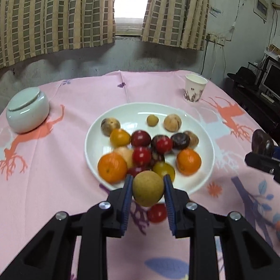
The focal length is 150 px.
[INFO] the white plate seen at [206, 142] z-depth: 289 mm.
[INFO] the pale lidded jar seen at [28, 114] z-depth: 279 mm.
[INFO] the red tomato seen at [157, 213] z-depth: 188 mm.
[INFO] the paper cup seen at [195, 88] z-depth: 398 mm.
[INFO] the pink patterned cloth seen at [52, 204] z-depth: 197 mm.
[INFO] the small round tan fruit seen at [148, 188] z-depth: 100 mm.
